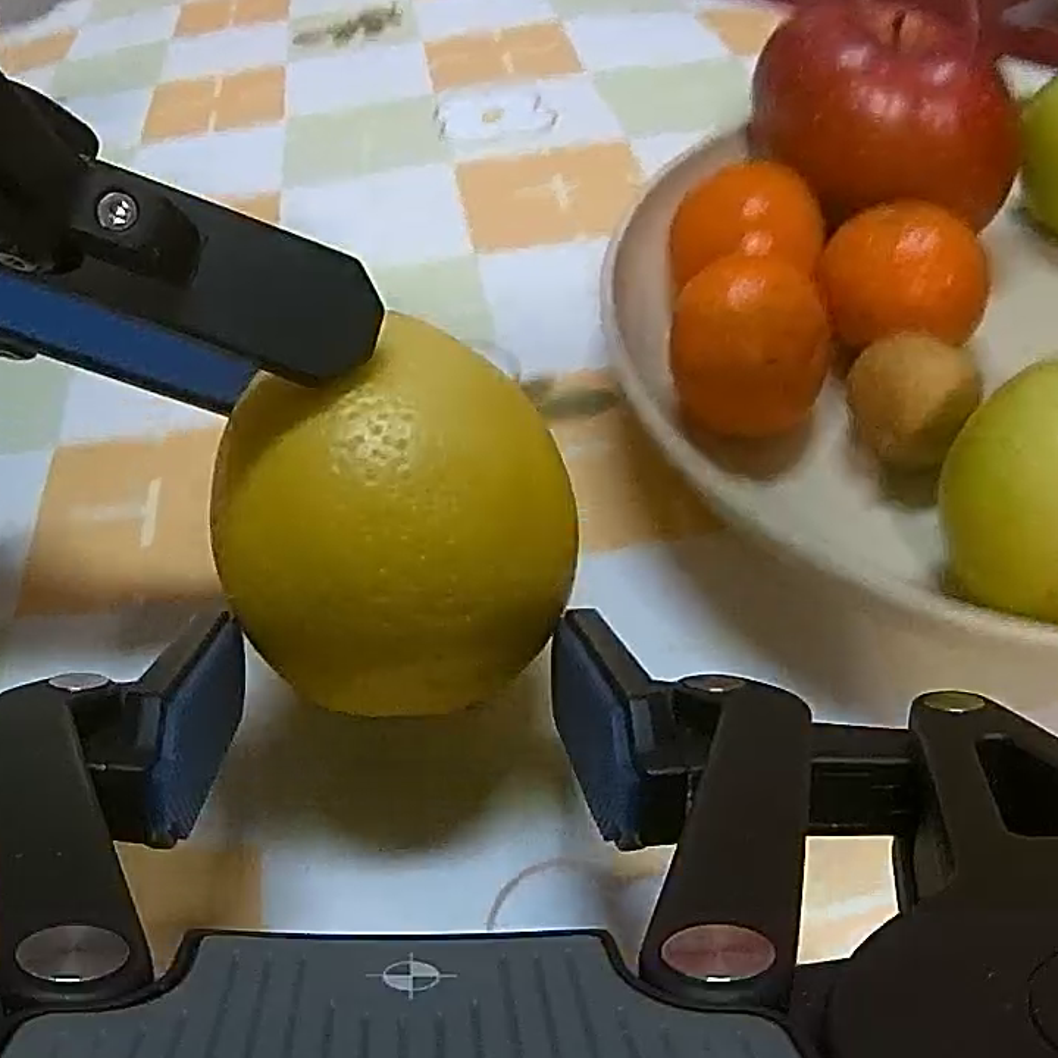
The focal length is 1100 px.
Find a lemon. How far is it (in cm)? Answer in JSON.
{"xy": [394, 525], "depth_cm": 12.9}
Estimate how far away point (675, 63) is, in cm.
37.5
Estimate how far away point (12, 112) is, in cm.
11.5
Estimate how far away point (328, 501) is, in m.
0.130
